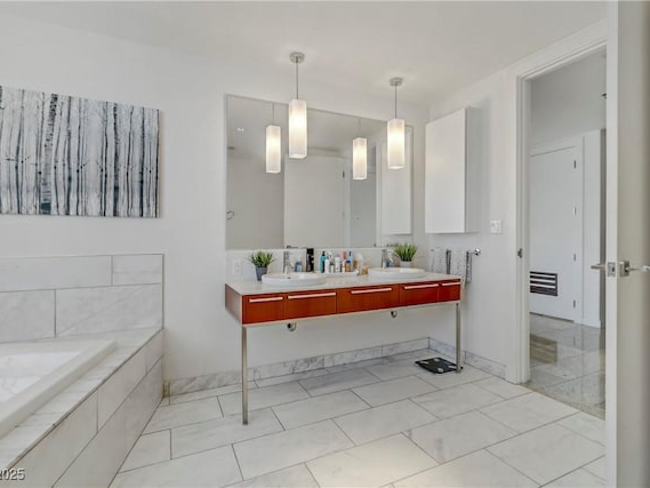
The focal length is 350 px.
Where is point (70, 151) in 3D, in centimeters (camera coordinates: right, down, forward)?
(-152, -55, 208)

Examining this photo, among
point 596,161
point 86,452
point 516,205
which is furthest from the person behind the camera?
point 596,161

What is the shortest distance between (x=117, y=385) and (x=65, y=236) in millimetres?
1041

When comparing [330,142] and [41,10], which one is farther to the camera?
[330,142]

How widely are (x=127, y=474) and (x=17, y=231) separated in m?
1.47

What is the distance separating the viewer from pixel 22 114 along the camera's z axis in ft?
6.51

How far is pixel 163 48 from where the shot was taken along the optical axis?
90.9 inches

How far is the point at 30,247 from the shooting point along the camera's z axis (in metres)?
2.02

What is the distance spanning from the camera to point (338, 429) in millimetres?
1937

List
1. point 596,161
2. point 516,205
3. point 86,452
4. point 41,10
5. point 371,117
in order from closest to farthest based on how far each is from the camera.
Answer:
point 86,452 < point 41,10 < point 516,205 < point 371,117 < point 596,161

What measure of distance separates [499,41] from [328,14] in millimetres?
1143

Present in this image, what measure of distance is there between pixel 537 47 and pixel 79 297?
3322mm

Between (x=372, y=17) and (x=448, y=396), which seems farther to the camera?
(x=448, y=396)

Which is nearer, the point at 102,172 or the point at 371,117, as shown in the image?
the point at 102,172

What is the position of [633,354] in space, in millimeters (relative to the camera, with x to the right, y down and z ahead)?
(1122, 403, 1265)

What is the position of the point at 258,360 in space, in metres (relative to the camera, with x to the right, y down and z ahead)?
(-0.50, 0.87, 2.61)

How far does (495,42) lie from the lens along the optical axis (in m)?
2.25

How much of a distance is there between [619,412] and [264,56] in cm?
267

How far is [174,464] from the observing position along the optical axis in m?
1.64

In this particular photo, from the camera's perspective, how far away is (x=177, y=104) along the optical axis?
2353 millimetres

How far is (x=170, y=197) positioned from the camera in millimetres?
2336

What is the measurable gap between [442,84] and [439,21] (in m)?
0.88

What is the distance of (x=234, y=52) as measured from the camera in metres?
2.36
